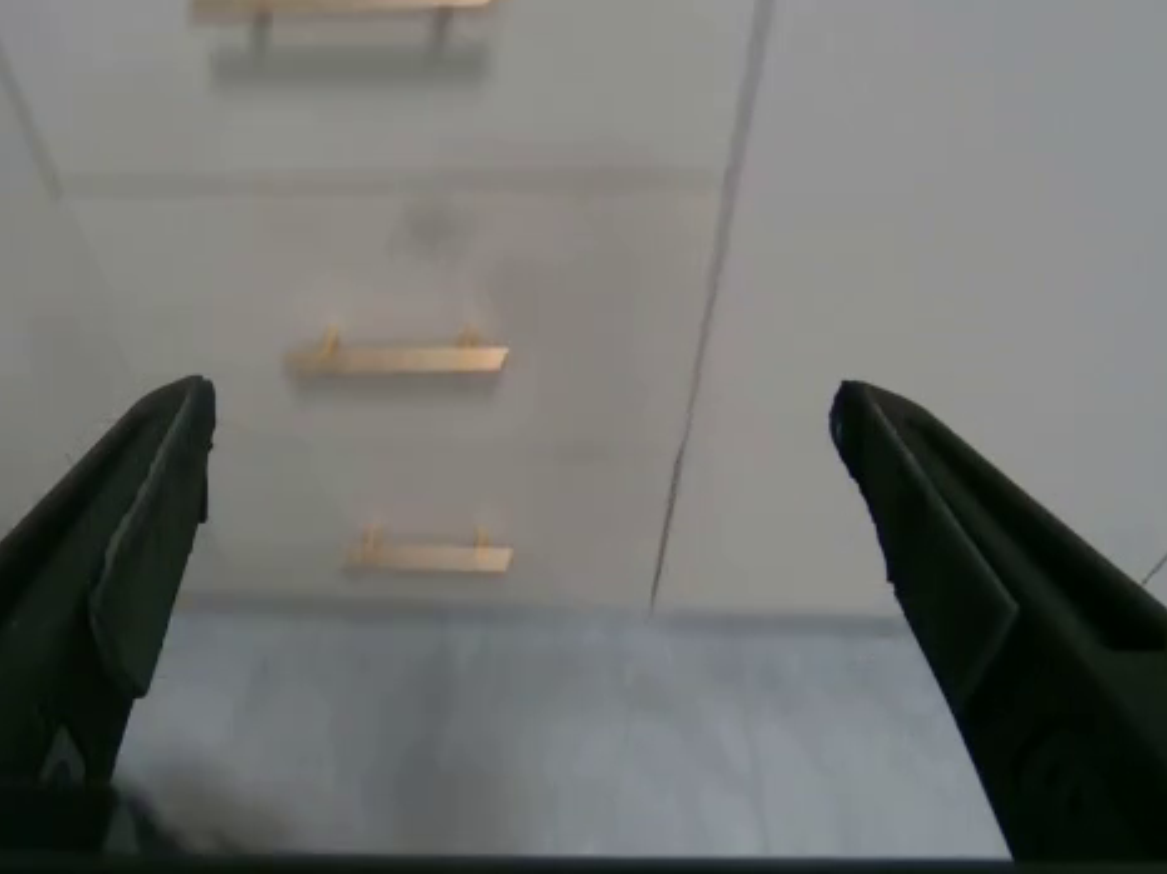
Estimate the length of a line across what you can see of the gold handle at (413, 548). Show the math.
Physical size ~ 14.2 cm
Edge pixels: (354, 546), (512, 553)
Apparent size = sqrt((512 - 354)**2 + (553 - 546)**2) = 158 px
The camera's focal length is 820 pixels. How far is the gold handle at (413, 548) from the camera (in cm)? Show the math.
Distance = focal length * physical size / apparent size = 820 * 14.2 / 158 = 73.7 cm
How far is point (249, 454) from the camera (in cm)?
65.4
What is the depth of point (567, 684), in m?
0.779
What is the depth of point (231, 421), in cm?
62.4
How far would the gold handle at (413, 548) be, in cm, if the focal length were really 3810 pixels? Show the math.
Distance = focal length * physical size / apparent size = 3810 * 14.2 / 158 = 342.4 cm
